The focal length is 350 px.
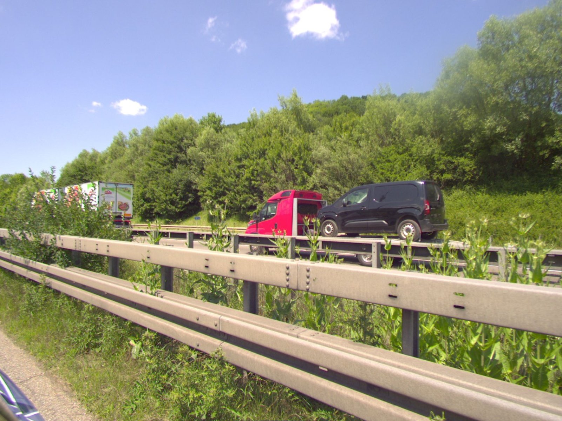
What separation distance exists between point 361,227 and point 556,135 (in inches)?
743

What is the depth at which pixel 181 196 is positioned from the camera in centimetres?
4223

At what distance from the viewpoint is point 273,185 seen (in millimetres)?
35674

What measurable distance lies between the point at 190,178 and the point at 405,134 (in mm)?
25451

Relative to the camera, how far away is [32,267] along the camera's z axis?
564 centimetres

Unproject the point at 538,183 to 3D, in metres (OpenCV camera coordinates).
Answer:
(15.61, -1.59, 21.24)

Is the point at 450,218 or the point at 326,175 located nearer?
the point at 450,218

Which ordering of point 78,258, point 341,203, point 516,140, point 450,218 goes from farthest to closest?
point 516,140, point 341,203, point 450,218, point 78,258

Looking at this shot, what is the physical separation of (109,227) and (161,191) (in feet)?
121

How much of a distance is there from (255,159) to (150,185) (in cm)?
1794

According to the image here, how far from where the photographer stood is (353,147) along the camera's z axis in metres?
30.6

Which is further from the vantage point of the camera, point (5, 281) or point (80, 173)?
point (80, 173)

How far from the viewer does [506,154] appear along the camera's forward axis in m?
23.2

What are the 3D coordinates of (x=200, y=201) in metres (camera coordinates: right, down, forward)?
(-10.13, -1.06, 43.92)

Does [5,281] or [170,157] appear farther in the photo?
[170,157]

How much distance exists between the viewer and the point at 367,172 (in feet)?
89.6

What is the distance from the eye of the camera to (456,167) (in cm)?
2479

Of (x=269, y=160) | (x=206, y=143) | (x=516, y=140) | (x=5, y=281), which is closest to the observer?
(x=5, y=281)

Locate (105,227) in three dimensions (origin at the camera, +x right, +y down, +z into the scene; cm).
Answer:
(-340, 33, 680)

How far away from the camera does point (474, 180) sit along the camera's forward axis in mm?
23696

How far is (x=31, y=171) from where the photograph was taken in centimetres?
578

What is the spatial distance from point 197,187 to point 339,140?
66.8 feet

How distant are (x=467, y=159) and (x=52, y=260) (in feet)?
76.7
